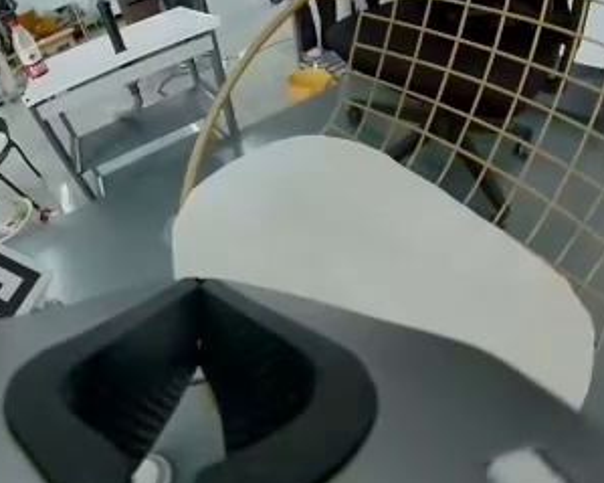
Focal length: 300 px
From the viewpoint of this shot, is the spot at <314, 292> under 60 centimeters away?
yes
What's the camera depth reading for the spot at <281, 95>? Answer in a sentence.
It's 190.0 centimeters away.
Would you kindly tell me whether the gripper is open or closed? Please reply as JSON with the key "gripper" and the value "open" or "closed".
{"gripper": "closed"}
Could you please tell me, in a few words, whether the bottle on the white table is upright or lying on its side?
Standing upright
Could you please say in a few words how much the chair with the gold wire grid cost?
Can't tell from the photo
Camera distance of the cushion at <378, 249>? Answer in a sentence.
I'd estimate 31.3 centimeters.
